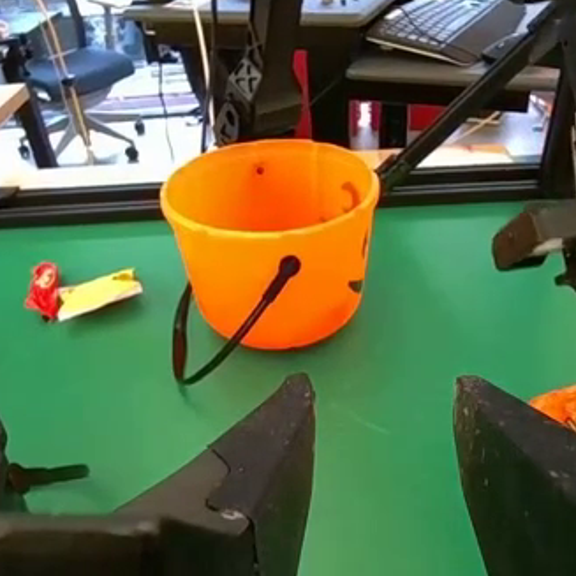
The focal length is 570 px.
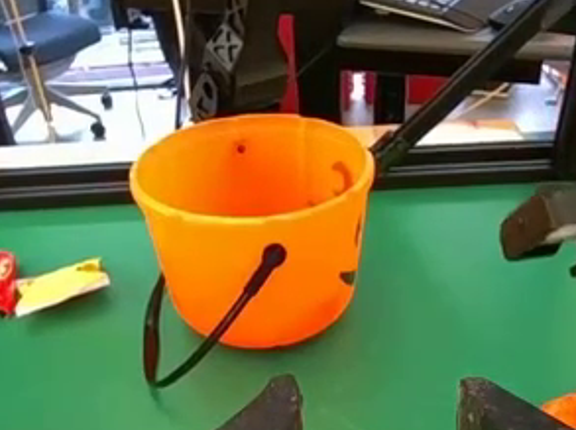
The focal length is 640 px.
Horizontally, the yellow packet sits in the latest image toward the left.
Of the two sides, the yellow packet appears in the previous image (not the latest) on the left.
